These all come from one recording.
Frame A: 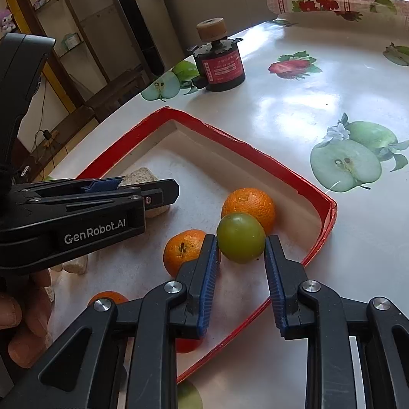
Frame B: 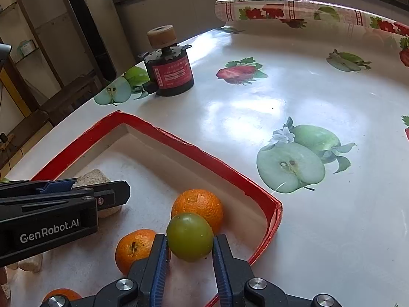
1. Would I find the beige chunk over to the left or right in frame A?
left
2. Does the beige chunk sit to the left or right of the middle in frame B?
left
